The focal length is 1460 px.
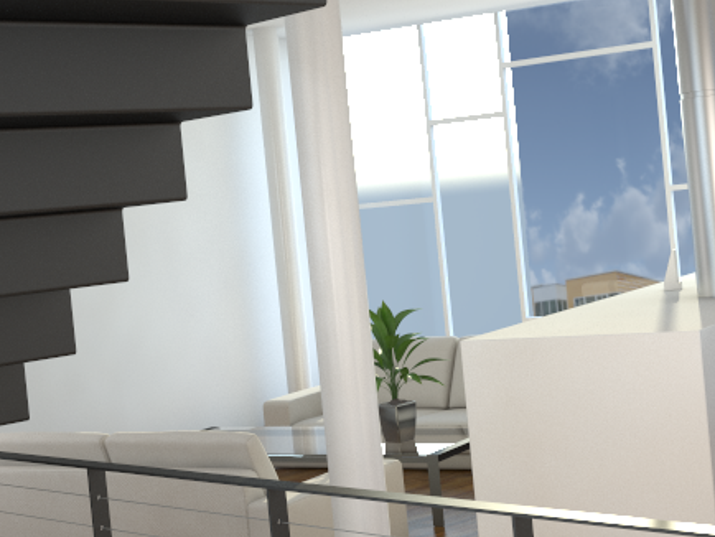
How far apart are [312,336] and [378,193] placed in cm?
104

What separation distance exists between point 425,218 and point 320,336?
568 cm

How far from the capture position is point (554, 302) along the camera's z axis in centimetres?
908

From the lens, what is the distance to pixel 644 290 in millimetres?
5705

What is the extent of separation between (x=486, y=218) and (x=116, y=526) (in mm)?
4632

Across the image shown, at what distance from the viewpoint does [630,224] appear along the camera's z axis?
878cm

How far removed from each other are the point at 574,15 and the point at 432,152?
1.27m

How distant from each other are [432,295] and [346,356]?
5.71m

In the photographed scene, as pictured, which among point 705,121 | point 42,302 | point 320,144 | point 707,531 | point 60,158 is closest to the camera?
point 707,531

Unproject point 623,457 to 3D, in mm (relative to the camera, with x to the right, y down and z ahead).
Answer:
(769, 544, 4205)

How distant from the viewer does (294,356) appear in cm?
883

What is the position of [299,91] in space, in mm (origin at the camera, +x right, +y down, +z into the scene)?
(-152, -464, 3819)

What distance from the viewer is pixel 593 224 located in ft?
29.2

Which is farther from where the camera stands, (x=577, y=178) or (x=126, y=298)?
(x=577, y=178)

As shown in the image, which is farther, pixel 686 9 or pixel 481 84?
pixel 481 84

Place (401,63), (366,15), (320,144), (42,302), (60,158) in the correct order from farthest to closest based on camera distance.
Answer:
(401,63) → (366,15) → (320,144) → (42,302) → (60,158)

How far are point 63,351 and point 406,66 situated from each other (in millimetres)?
6269

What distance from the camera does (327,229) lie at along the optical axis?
12.5ft

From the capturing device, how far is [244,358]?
883 cm

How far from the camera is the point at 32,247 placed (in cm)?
313

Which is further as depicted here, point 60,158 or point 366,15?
point 366,15

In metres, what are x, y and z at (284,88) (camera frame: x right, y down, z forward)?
(-0.47, -1.16, 9.39)

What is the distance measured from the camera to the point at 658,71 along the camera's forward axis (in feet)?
28.2
